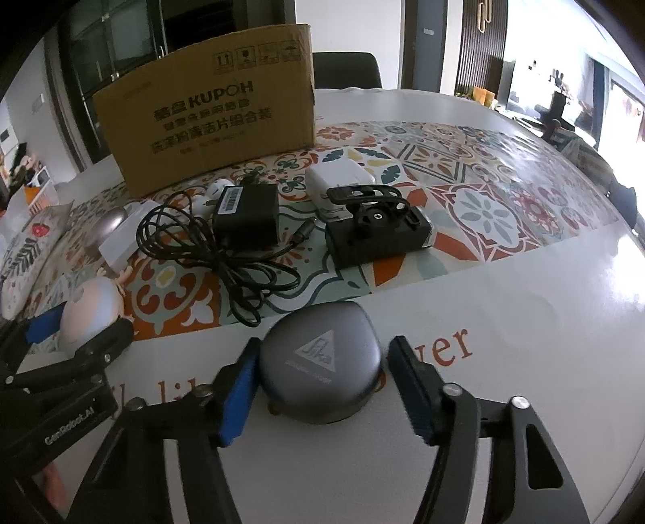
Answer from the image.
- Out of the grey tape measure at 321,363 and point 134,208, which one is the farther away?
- Point 134,208.
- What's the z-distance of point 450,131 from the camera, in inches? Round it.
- Approximately 13 inches.
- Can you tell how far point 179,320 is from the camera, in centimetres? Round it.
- Approximately 14 centimetres.
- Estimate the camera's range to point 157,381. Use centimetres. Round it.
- Approximately 11 centimetres.
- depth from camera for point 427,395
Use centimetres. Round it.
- Approximately 7 centimetres.
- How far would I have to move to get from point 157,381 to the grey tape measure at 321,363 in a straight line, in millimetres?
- Approximately 102 millimetres.
